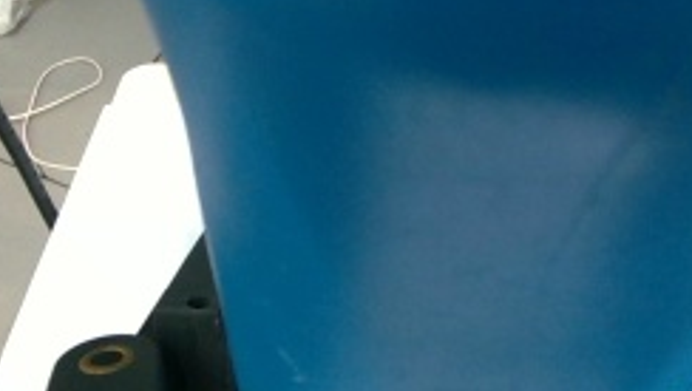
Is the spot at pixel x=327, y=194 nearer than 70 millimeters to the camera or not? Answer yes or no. yes
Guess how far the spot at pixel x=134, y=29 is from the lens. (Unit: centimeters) Depth: 184.2 centimeters.
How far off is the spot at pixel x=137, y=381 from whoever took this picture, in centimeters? It's about 6.7 centimeters away.
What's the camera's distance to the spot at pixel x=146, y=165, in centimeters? I'd estimate 44.8 centimeters.
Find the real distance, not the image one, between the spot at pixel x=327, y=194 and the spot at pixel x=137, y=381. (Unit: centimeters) Roughly 3.6 centimeters.
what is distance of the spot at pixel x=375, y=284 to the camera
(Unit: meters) 0.051 meters, roughly.
